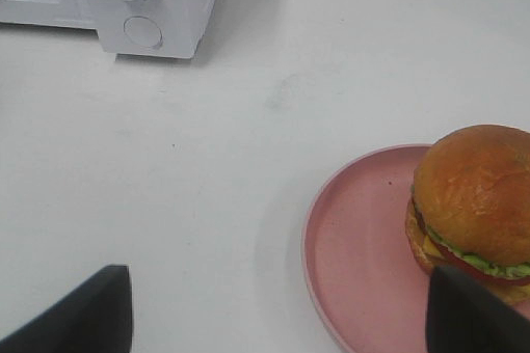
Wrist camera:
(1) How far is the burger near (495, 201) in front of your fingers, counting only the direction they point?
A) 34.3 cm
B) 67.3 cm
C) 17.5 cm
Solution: C
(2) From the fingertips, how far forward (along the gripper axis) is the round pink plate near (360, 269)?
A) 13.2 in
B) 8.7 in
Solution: B
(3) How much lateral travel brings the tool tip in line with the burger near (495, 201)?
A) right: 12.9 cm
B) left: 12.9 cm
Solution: A
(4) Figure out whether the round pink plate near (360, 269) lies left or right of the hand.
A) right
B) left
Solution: A
